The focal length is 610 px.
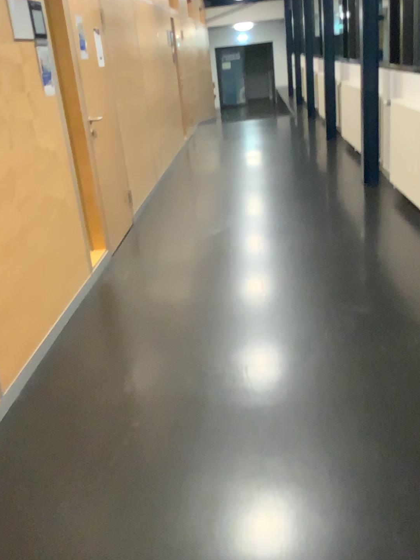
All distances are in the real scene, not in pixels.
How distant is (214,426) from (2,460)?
2.76ft

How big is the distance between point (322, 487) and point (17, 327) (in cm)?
167

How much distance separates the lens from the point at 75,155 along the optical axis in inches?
161

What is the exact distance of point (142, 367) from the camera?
3.03 m

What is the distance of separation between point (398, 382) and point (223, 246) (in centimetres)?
230

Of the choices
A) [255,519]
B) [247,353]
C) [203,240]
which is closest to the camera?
[255,519]

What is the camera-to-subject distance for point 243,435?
7.93ft

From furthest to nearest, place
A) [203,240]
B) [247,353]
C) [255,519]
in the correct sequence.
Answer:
[203,240]
[247,353]
[255,519]

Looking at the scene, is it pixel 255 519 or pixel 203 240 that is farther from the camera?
pixel 203 240

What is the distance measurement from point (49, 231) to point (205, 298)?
3.32ft

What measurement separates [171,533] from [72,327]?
1891mm

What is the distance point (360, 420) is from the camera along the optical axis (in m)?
2.42

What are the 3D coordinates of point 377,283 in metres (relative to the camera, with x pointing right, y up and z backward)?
(1.02, -0.02, -3.72)

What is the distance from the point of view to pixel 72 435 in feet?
8.33

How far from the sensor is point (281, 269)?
163 inches

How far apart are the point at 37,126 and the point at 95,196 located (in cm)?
114

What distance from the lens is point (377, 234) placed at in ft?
15.2

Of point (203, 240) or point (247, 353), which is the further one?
point (203, 240)

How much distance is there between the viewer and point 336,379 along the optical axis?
2.73 meters

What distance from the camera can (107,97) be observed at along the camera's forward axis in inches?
197

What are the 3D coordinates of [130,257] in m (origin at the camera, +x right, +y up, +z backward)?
(-0.61, 0.17, -4.72)

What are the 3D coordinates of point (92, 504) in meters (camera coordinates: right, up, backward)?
(-0.40, -0.77, -2.12)
